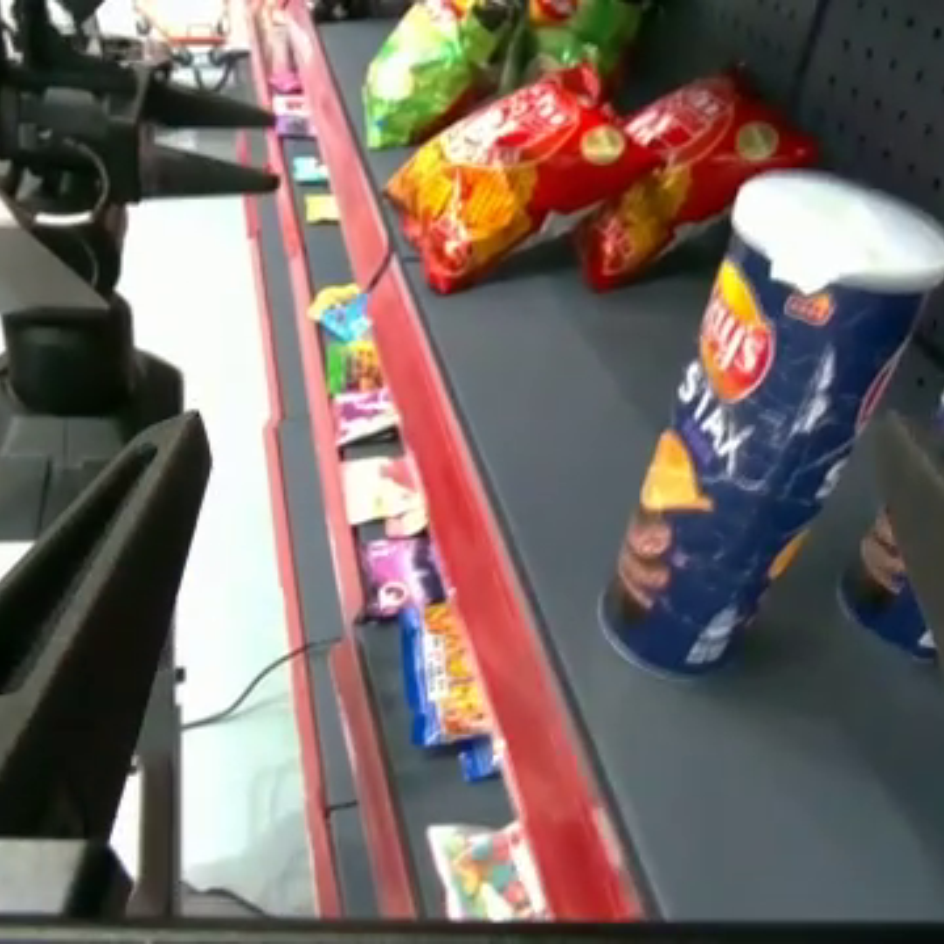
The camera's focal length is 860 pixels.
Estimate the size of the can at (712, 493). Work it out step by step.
Physical size ~ 21.2 cm
Endpoints: (630, 659), (865, 187)
Size in the image = sqrt((865 - 630)**2 + (659 - 187)**2) = 527 px
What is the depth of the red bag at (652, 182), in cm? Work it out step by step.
Physical size ~ 18.1 cm
Endpoints: (577, 230), (772, 108)
Size in the image = sqrt((772 - 577)**2 + (230 - 108)**2) = 230 px
Distance = focal length * physical size / size in the image = 860 * 18.1 / 230 = 67.7 cm
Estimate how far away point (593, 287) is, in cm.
66.1
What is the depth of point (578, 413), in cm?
54.1
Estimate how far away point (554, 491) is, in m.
0.481
